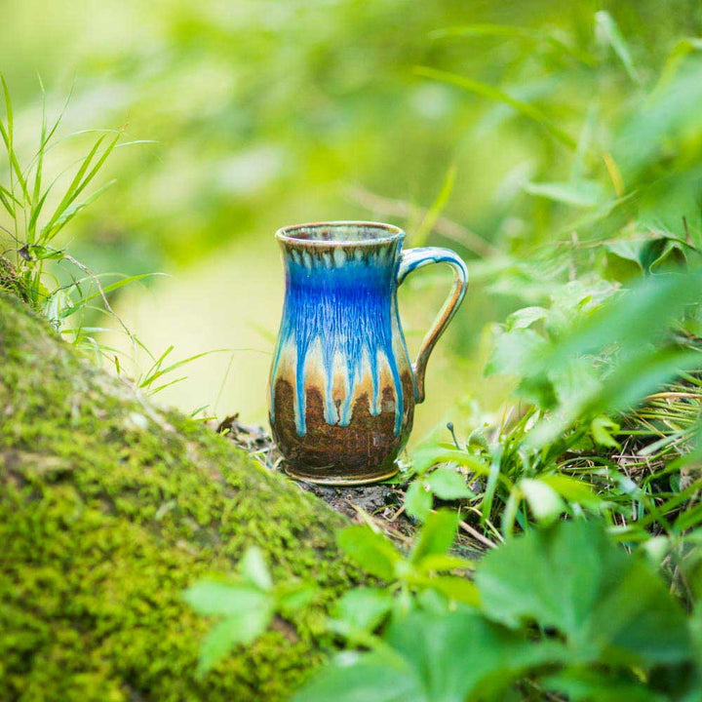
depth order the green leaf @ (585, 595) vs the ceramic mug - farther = the ceramic mug
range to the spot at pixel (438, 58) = 86.6 cm
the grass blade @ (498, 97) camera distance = 65.5 cm
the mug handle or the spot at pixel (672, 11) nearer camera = the mug handle
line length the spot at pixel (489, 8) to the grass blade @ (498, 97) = 17.6 cm
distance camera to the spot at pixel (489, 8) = 79.8 cm
